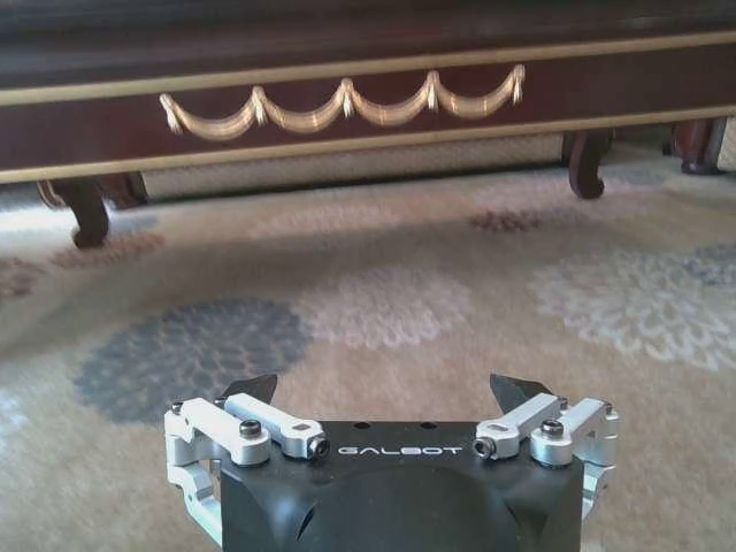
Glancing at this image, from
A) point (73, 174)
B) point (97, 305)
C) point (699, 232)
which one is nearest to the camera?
point (73, 174)

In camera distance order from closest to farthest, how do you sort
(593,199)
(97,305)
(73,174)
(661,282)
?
(73,174), (661,282), (97,305), (593,199)

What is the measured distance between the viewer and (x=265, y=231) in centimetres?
134.5

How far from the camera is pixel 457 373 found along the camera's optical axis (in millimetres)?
635

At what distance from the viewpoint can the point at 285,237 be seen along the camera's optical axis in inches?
50.40

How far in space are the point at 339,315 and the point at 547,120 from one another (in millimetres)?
459

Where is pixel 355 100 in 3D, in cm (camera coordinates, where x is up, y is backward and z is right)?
(22.6, -56.7, -0.8)

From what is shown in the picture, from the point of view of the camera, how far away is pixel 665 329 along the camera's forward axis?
691mm

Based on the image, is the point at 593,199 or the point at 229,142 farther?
the point at 593,199

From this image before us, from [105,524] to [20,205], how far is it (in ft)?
6.791

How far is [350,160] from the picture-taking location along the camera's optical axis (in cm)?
173.8

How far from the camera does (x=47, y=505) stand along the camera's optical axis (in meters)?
0.478

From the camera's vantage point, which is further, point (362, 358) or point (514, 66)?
point (362, 358)

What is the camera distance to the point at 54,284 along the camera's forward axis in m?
1.077

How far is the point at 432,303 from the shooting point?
32.91 inches

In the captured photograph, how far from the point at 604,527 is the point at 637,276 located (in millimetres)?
607

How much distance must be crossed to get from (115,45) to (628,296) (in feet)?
2.837

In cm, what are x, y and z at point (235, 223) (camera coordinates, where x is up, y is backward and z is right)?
(17.9, -145.2, -41.0)

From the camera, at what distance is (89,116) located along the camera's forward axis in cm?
54.9

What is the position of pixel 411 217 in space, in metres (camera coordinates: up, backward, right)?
(0.184, -1.354, 0.146)

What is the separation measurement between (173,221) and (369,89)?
1.181 m

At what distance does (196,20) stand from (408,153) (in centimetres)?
130.1

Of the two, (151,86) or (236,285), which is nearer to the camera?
(151,86)
